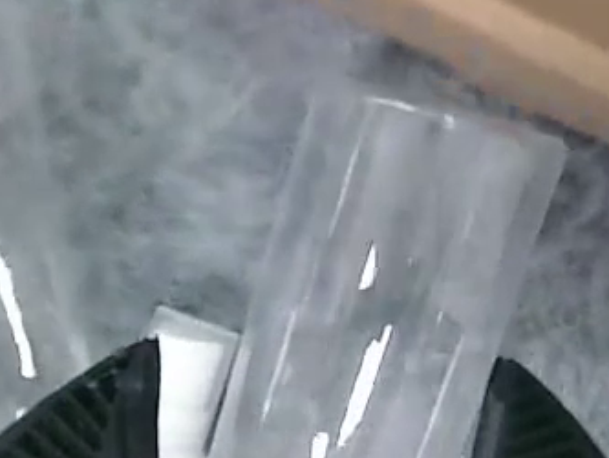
- Along the viewing direction, how far away is the uncapped bottle at (392, 257) in centimeters? Spell it out.
- Seventeen centimetres
- Along the viewing direction, how far away is point (149, 41) in centimeters? Spell it out.
- Sixteen centimetres
- Along the viewing direction, how far away is point (286, 295) in centimeters? Spell it out.
- Seventeen centimetres
- Along the viewing direction, how far away is point (520, 383) in centimeters? Spell it out.
- Twelve centimetres
- Along the viewing direction, how far away is point (48, 381) in centimeters? Spell it out.
- Seventeen centimetres
- Along the viewing direction, how far away is point (558, 273) in centimeters? Spell it out.
- Seventeen centimetres
- Guess how far point (434, 431) is from the lens. Measure in centimeters. Spell it out.
- Seventeen centimetres
